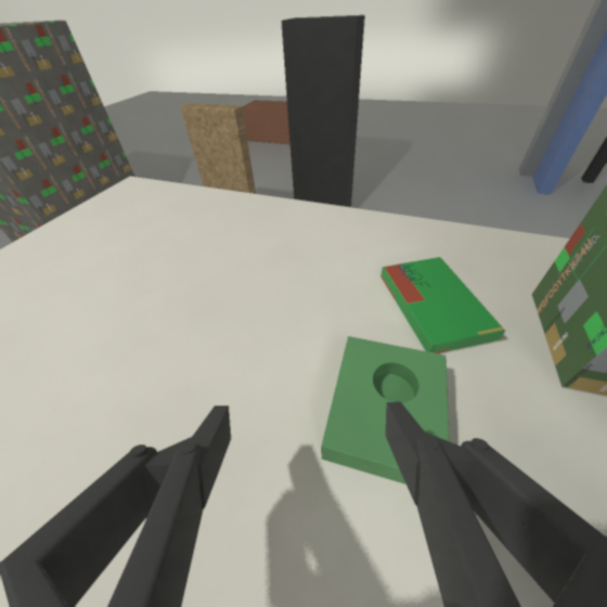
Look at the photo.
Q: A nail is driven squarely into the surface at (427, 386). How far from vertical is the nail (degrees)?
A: 0
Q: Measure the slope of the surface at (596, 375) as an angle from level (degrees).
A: 90
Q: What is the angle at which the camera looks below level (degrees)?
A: 46
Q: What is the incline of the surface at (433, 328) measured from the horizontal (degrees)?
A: 0
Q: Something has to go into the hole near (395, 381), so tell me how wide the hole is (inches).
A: 1.0
